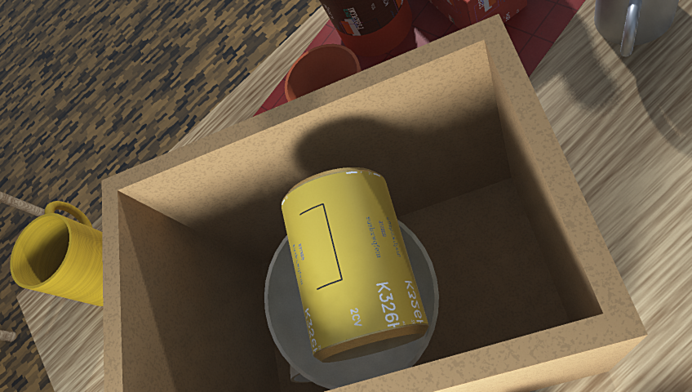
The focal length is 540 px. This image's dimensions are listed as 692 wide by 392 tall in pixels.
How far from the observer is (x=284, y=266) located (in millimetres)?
430

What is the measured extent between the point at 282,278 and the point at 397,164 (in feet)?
0.430

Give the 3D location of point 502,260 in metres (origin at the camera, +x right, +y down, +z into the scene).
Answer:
(0.143, 0.058, 0.491)

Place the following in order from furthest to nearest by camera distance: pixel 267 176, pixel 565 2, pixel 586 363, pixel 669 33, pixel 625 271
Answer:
pixel 565 2, pixel 669 33, pixel 625 271, pixel 267 176, pixel 586 363

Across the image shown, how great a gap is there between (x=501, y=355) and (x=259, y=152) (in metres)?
0.214

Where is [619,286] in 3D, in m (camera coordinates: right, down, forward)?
(0.129, 0.042, 0.254)

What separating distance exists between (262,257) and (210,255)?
86mm

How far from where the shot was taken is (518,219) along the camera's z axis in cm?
50.0

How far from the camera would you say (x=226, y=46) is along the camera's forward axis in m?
1.738

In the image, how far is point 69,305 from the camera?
0.654 m

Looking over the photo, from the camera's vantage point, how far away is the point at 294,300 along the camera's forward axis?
43.7 centimetres

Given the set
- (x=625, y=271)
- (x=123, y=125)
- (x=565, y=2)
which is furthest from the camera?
(x=123, y=125)

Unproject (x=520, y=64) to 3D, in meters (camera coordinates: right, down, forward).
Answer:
(0.101, -0.076, 0.313)

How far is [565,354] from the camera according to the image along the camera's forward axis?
0.251 meters

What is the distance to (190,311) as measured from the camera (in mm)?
423

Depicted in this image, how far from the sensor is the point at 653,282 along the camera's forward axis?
44.6cm

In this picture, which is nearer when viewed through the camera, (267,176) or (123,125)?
(267,176)

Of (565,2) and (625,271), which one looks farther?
(565,2)

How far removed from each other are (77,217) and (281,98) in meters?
0.285

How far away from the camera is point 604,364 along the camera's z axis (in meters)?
0.353

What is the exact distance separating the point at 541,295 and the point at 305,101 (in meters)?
0.271

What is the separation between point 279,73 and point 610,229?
0.415 meters

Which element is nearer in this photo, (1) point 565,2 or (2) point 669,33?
(2) point 669,33
